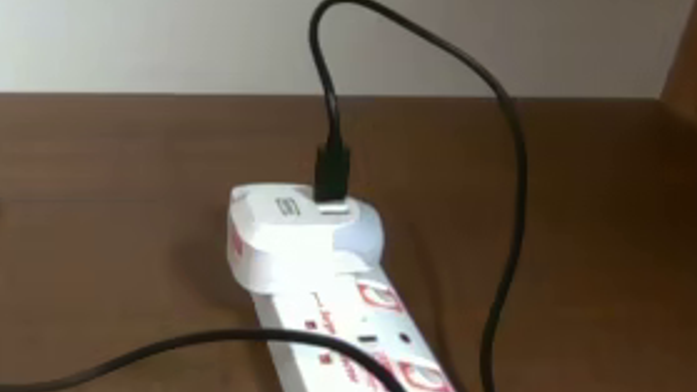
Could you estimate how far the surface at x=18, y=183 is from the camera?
46.3 centimetres or so.

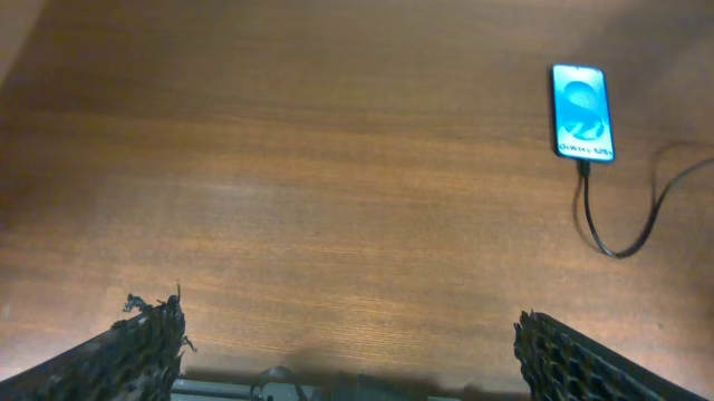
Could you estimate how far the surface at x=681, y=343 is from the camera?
40.2 centimetres or so.

